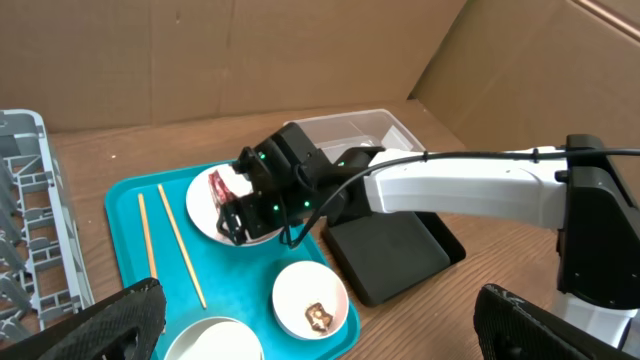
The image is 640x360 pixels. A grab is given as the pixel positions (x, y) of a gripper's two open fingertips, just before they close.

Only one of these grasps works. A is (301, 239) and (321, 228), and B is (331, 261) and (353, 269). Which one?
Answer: B

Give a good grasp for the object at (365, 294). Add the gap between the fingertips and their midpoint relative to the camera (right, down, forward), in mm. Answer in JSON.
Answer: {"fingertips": [[339, 283], [357, 267]], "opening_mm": 52, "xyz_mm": [51, 171, 584]}

